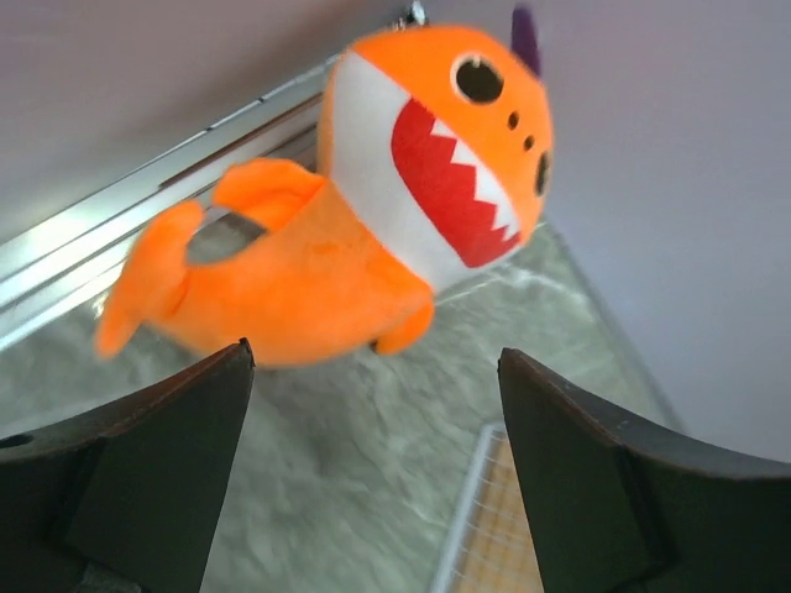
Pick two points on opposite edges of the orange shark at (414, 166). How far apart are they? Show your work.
Physical size ≈ 20.0 cm
Edge pixels: (203, 352), (537, 58)
Size in the image = √((537 − 203)² + (352 − 58)²) = 445 px
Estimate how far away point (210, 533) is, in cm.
11.8
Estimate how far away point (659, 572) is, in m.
0.064
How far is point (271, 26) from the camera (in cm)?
19.7
